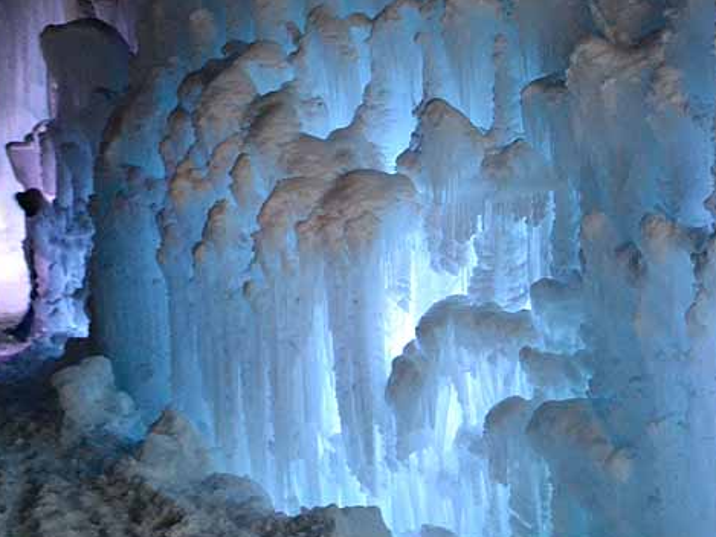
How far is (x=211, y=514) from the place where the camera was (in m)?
7.09

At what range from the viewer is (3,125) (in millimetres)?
15859

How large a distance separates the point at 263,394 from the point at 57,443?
136 cm

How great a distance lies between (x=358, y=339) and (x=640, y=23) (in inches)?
89.0

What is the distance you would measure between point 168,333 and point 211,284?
1257mm

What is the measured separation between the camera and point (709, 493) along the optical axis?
241 inches

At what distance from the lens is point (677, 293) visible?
6.25 metres

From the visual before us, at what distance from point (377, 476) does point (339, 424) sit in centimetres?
44

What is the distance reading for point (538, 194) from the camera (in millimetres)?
7181

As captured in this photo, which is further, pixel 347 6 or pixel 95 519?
pixel 347 6

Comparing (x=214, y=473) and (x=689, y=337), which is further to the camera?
(x=214, y=473)

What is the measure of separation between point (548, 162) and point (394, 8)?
4.67ft

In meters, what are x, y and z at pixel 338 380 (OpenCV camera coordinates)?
(-0.10, 0.61, 7.49)

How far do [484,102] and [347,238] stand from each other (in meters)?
1.14

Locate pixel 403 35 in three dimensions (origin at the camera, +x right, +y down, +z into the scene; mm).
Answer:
(267, -1356, 7883)

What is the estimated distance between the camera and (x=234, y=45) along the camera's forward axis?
9162mm

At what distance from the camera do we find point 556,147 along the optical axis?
7028mm

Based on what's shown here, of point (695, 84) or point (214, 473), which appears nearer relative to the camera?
point (695, 84)

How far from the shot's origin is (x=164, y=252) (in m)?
8.88

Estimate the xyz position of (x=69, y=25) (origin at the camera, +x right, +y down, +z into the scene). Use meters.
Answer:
(-2.45, -2.08, 11.85)

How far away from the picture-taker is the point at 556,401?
6.86 meters
